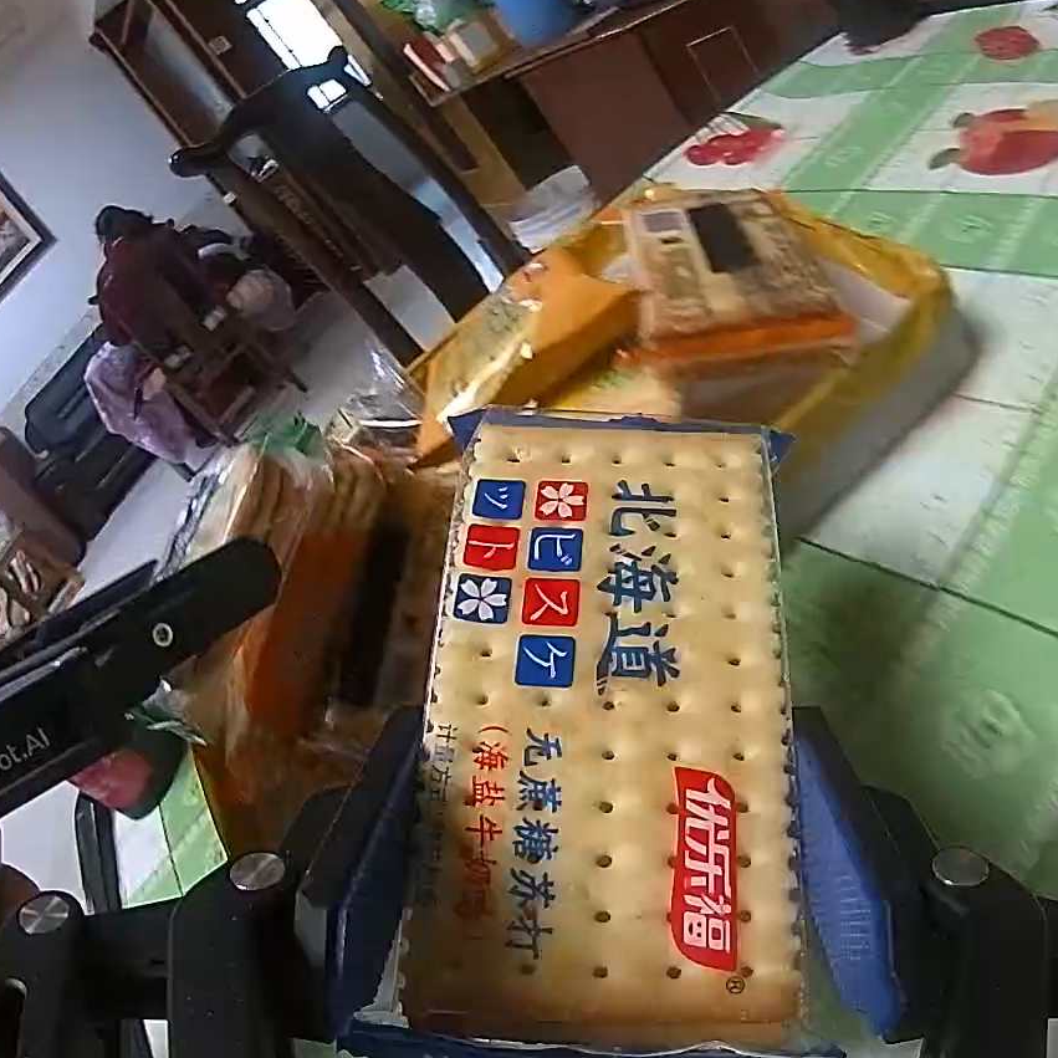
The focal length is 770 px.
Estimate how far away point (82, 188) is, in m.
3.808
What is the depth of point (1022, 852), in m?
0.130
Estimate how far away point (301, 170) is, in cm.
90.6
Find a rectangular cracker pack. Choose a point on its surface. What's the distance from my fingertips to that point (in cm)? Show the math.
Where the fingertips would meet: at (606, 733), depth ≈ 12.9 cm
Rectangular cracker pack: at (606, 831), depth ≈ 10.1 cm
Ahead = object depth − fingertip depth = 10.1 − 12.9 = -2.8 cm
Right of the fingertips ≈ 0.0 cm
Down from the fingertips ≈ 0.6 cm
Straight-line distance = √(ahead² + right² + down²) = √((-2.8)² + 0.0² + 0.6²) = 2.9 cm
